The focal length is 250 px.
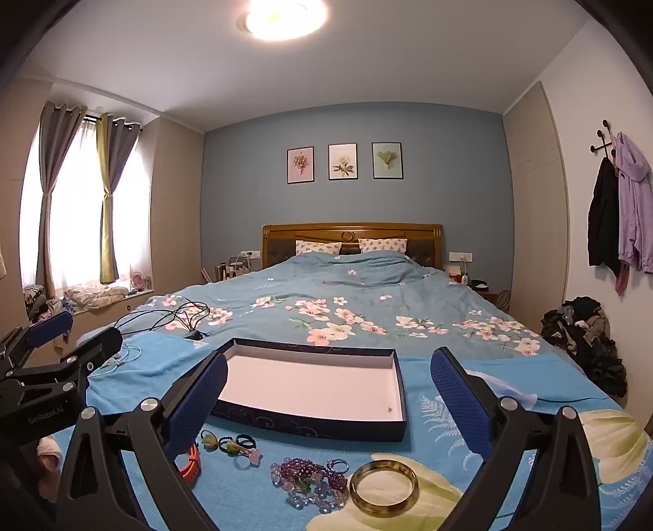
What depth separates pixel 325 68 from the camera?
5.105 feet

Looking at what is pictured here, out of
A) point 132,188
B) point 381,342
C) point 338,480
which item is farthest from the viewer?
point 132,188

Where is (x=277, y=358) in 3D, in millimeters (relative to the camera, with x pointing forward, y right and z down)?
(426, -89, 134)

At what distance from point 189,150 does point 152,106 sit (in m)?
0.83

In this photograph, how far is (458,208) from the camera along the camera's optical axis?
2150 millimetres

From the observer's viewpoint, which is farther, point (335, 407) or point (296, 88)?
point (296, 88)

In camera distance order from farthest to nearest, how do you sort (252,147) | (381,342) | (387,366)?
(252,147) → (381,342) → (387,366)

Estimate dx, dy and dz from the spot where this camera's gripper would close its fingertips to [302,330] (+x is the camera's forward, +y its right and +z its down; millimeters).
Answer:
(552, -71, 94)

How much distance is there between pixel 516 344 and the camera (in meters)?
0.59

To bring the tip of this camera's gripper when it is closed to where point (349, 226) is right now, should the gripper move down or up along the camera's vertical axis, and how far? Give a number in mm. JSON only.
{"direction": "up", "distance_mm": 582}

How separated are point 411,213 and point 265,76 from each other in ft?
6.26

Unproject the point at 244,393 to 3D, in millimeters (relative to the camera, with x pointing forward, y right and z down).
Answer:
(317, -119, 157)

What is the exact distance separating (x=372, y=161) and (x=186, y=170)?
6.960 ft

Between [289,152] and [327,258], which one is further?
[289,152]

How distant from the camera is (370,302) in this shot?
1.11 m

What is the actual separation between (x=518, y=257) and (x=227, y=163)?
3.38m

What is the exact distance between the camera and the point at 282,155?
2.44m

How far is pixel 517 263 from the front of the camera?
78.59 inches

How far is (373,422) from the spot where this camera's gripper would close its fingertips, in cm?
15.0

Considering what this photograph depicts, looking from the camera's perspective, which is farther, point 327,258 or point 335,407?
point 327,258

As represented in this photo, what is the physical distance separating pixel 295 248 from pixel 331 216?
0.48 meters

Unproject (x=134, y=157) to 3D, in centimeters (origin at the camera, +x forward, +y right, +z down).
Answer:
(188.1, -213.6, -138.0)

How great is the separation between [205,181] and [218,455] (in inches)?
127.01

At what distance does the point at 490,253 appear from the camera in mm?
2148

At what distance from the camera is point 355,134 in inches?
88.27

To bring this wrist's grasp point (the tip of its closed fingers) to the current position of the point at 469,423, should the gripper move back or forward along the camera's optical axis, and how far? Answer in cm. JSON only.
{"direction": "back", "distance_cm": 6.4}

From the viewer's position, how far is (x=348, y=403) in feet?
1.00
